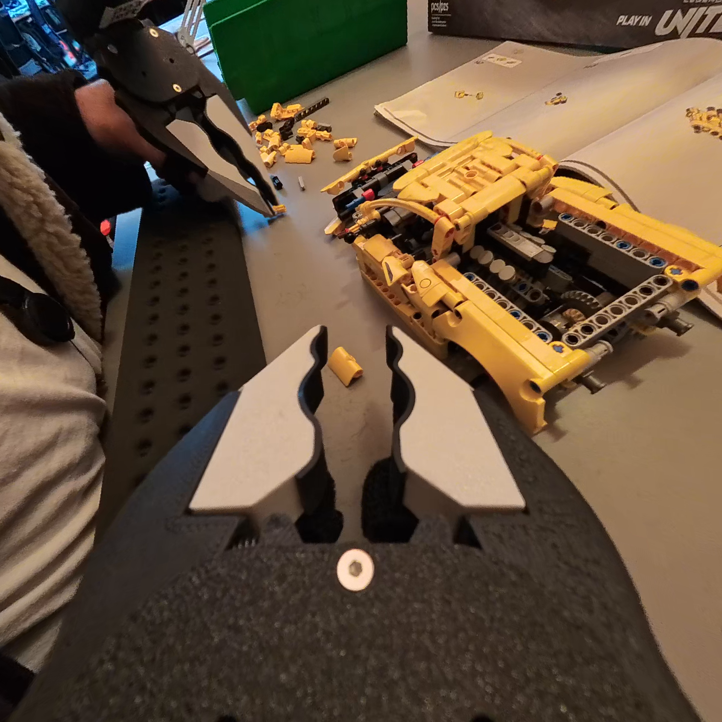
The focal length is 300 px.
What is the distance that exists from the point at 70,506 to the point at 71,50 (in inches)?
245.03

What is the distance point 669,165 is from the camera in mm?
178

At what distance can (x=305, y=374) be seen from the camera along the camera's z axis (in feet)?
0.330

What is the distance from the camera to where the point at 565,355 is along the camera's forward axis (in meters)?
0.124

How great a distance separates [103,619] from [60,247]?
0.271m

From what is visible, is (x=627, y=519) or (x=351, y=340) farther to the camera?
(x=351, y=340)

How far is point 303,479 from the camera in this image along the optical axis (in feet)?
0.226

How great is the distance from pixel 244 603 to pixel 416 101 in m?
0.470

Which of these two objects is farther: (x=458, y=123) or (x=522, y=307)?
(x=458, y=123)

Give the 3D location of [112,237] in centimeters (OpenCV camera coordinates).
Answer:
(-31.5, -15.7, 38.4)

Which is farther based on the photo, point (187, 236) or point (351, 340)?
point (187, 236)

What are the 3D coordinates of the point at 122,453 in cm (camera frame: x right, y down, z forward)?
(-13.9, 5.4, 17.6)

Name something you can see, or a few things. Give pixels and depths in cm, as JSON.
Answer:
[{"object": "black perforated mat", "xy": [183, 312], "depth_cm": 23.5}, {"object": "dark box", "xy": [547, 19], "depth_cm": 34.2}, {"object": "green box", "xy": [304, 47], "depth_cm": 42.8}, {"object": "small curved yellow panel", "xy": [345, 365], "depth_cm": 19.4}, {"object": "open instruction booklet", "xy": [586, 97], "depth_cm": 24.3}, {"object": "worktop", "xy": [297, 273], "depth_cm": 26.2}]

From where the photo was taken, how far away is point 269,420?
8.4 centimetres

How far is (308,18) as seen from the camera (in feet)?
1.334

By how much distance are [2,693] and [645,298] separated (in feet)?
1.007

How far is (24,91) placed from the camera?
248 mm

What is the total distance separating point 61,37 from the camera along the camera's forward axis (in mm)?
3659
